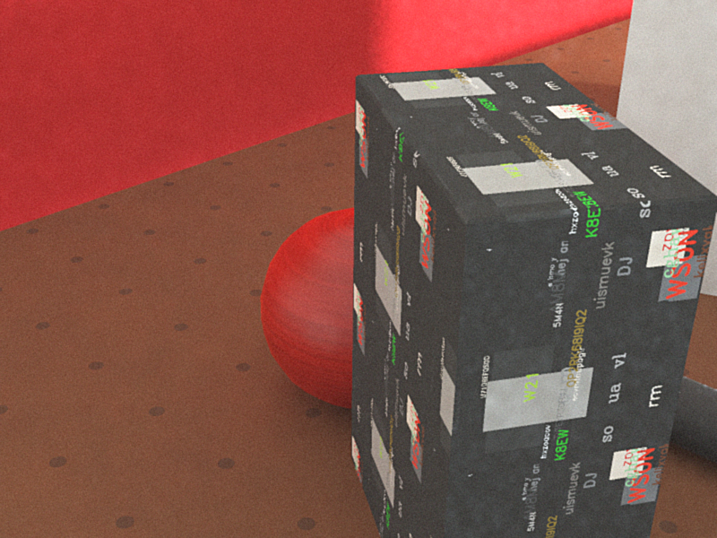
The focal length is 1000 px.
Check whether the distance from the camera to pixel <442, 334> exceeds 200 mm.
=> yes
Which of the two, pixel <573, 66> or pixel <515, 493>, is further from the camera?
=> pixel <573, 66>
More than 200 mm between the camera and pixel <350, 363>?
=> yes
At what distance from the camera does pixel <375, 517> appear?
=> around 339 mm
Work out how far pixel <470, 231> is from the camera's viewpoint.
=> around 216 mm
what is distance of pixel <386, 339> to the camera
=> around 297 mm
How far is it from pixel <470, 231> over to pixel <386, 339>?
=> around 88 mm
